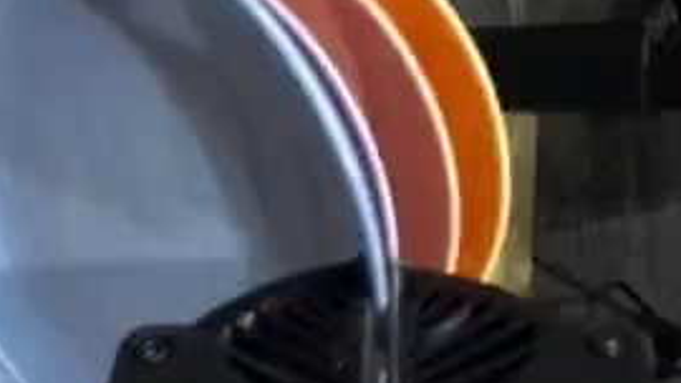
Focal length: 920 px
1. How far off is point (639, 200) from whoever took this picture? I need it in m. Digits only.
2.550
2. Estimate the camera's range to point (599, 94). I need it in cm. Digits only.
141.1
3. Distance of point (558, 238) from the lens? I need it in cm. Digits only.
227.1
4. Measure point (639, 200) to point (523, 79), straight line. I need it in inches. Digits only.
46.4
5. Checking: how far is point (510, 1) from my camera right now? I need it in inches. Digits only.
78.2
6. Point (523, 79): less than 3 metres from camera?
yes
